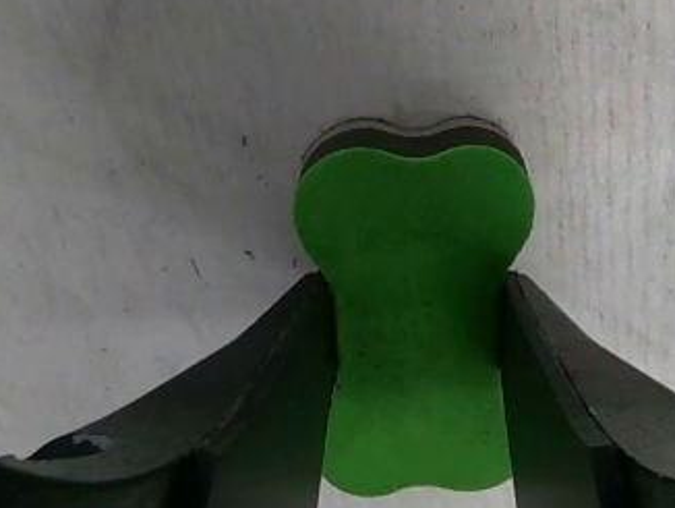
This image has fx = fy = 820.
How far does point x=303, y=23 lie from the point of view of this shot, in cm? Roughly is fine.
13 cm

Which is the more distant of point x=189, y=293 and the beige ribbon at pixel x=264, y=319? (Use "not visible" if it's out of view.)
not visible

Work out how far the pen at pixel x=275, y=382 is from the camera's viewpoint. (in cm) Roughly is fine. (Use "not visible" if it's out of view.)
not visible

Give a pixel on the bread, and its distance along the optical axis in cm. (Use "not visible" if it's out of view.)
not visible

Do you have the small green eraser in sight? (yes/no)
Yes

